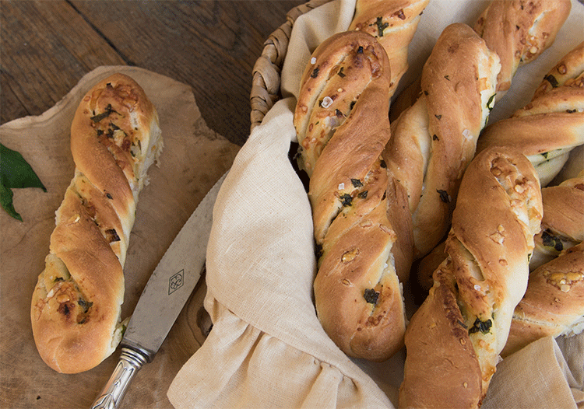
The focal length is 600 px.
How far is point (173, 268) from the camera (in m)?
0.40
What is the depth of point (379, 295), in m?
0.34
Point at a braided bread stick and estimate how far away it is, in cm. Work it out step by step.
Position in the image: (353, 194)
Endpoints: (339, 33), (367, 358)
Apparent size = √((367 − 339)² + (358 − 33)²) = 326 px
Real size ≈ 19.5 cm
Depth = focal length × real size ÷ apparent size = 600 × 19.5 ÷ 326 = 35.9 cm
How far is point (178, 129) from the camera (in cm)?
47.1
